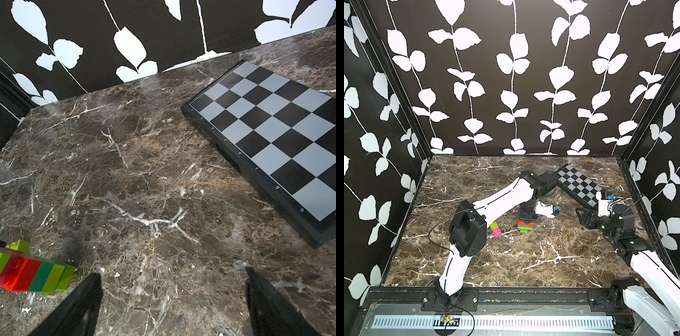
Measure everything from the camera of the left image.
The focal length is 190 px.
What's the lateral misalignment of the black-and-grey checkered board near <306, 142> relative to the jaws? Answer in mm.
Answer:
Close to 160 millimetres right.
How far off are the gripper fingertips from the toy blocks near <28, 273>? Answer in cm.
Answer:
23.1 centimetres.
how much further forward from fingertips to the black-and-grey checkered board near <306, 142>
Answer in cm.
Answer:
Around 15.7 centimetres forward.
